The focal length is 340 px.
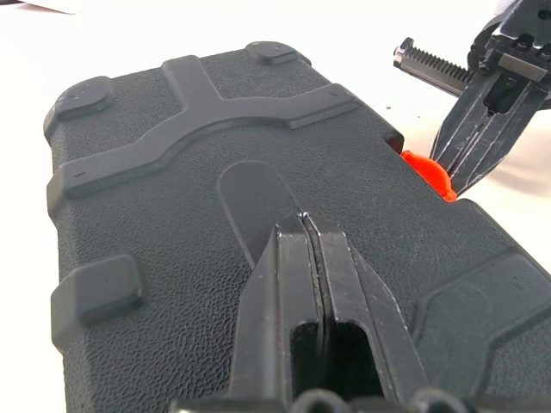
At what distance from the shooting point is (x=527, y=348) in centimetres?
9.4

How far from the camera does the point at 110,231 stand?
117mm

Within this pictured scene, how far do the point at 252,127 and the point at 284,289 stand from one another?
10.4 cm

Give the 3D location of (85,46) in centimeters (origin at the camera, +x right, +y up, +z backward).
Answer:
(-16.5, 14.2, -29.4)

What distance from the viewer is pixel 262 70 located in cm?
17.7

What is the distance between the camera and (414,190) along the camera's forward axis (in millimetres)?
127

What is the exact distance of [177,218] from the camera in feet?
0.39

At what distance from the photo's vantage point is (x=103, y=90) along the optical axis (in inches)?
6.51

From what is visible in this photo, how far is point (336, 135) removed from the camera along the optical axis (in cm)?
14.7

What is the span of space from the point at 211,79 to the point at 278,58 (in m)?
0.04

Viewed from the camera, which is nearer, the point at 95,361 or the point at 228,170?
the point at 95,361

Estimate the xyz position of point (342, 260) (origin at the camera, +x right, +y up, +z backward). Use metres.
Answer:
(0.014, -0.011, -0.071)

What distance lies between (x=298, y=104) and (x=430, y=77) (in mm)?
77

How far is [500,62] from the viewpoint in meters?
0.14

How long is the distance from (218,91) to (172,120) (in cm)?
2.8

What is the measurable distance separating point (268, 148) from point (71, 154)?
8.6 cm

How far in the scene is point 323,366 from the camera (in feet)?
0.20

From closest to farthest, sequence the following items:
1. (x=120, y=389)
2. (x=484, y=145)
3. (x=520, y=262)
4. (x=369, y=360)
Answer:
(x=369, y=360) → (x=120, y=389) → (x=520, y=262) → (x=484, y=145)

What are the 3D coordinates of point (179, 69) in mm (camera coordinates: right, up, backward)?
(-49, 72, -175)

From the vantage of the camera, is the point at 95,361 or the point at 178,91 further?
the point at 178,91

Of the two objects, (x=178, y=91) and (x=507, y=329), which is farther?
(x=178, y=91)

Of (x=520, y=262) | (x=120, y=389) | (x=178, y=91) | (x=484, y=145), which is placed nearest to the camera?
(x=120, y=389)

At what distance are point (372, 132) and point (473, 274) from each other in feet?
0.24
